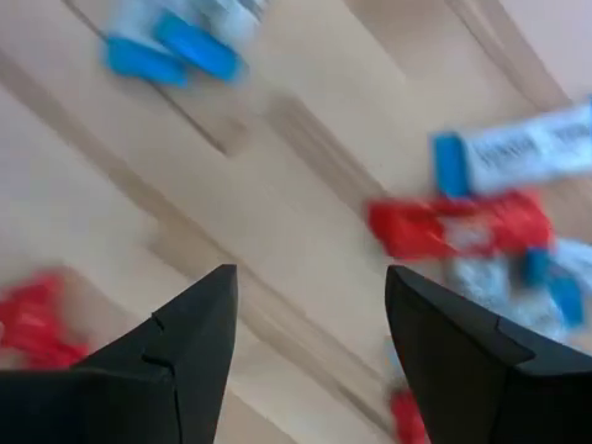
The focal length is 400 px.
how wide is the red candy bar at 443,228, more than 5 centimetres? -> No.
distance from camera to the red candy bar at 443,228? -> Approximately 19.2 centimetres.
